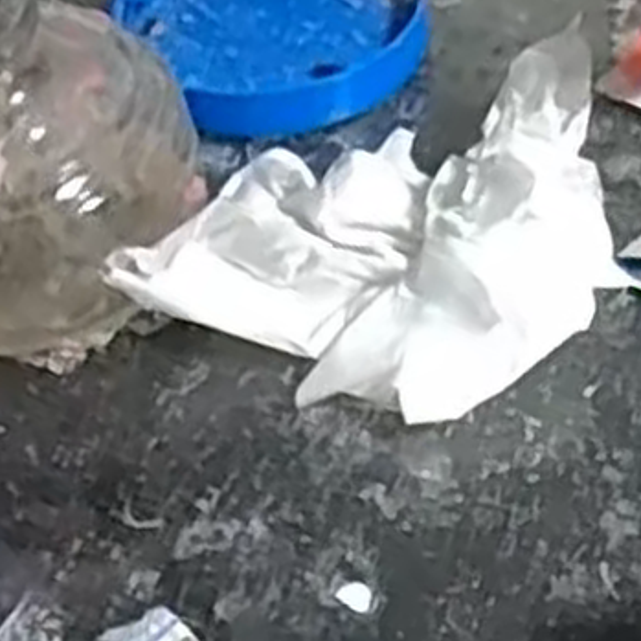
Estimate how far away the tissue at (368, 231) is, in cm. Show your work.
Edges: (105, 278), (591, 74)
Actual size ≈ 11.3 cm
Size in pixels = √((591 − 105)² + (278 − 74)²) = 527 px
Focal length ≈ 1360 px
Distance from the camera = focal length × actual size ÷ size in pixels = 1360 × 11.3 ÷ 527 = 29.2 cm
